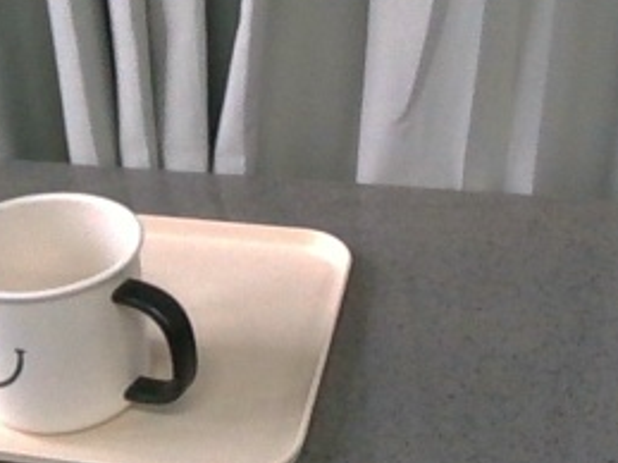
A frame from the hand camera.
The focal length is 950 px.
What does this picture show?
A white mug with a black handle sits on a cream tray on a grey speckled surface, with a curtain behind it.
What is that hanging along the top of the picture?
It is a pale grey curtain hanging in folds.
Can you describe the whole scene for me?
A white mug with a black handle and a dark curved line on its side stands on a cream-coloured tray at the left. The tray rests on a speckled grey surface that is otherwise empty on the right. Pale grey curtains hang in folds across the background.
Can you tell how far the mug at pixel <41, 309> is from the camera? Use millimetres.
~418 mm
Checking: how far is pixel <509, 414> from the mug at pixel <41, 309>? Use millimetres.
~231 mm
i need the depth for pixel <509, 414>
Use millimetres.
~471 mm
